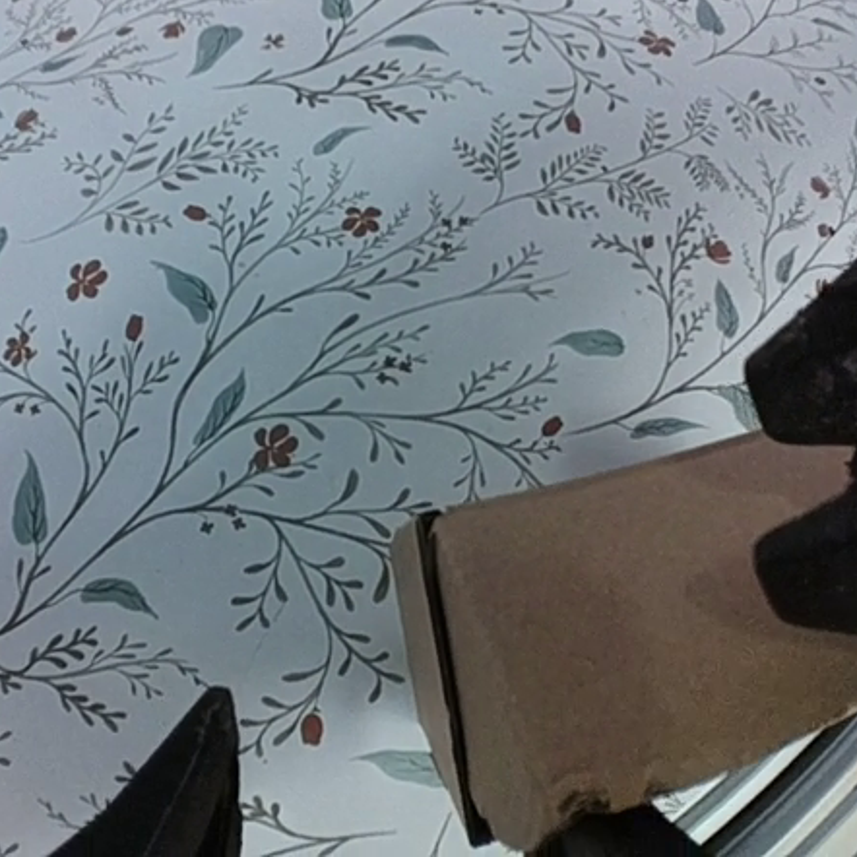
If the robot's other arm moved the cardboard at (625, 667) into line with this gripper, toward which side of the image would it move it?
left
Which vertical direction in image space increases the gripper's clearance from the cardboard at (625, 667)?
down
If the robot picked up the floral cloth at (202, 254), would it need to carry it left or right to reach the cardboard at (625, 667)?
right
Does sliding the floral cloth at (202, 254) across to the cardboard at (625, 667) bring it closer to the camera or take it farther from the camera?
closer
Does the cardboard at (625, 667) need to move down or up in the image so that it reaches the floral cloth at (202, 254)?
up
